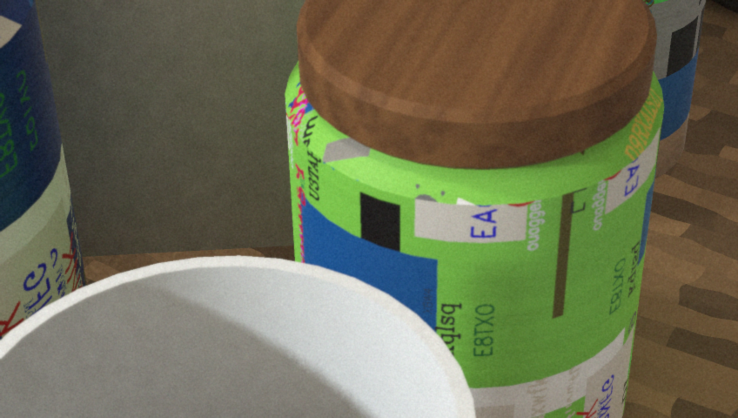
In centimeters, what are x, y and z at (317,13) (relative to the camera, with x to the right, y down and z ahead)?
(-1.2, -4.3, 32.0)

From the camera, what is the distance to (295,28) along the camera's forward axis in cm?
39.5

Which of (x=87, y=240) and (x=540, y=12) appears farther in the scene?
(x=87, y=240)

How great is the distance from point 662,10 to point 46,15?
0.177 meters

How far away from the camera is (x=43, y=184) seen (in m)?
0.331

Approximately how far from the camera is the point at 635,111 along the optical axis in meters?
0.308

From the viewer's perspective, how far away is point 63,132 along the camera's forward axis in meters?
0.410

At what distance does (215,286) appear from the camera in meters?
0.270

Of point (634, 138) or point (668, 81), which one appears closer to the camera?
point (634, 138)

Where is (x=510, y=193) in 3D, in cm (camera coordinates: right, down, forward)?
(2.9, -0.3, 29.7)

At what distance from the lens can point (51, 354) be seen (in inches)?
10.27

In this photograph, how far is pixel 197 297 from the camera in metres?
0.271

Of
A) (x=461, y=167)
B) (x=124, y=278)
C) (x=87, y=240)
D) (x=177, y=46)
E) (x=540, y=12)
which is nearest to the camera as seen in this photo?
(x=124, y=278)

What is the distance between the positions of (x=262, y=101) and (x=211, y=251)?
56mm

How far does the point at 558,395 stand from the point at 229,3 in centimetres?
13.9

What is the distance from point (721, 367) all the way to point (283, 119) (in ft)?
0.462

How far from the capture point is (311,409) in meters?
0.287
